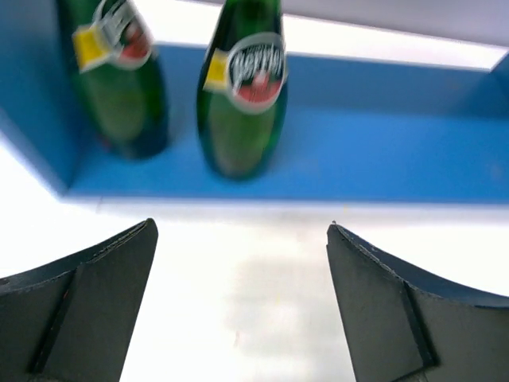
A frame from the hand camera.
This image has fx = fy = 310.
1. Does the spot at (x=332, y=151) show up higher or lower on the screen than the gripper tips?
The spot at (x=332, y=151) is higher in the picture.
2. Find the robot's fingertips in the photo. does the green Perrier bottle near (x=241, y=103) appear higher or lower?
In the photo, the green Perrier bottle near (x=241, y=103) appears higher than the robot's fingertips.
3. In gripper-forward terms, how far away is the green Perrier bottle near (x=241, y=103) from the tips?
Something like 8.8 cm.
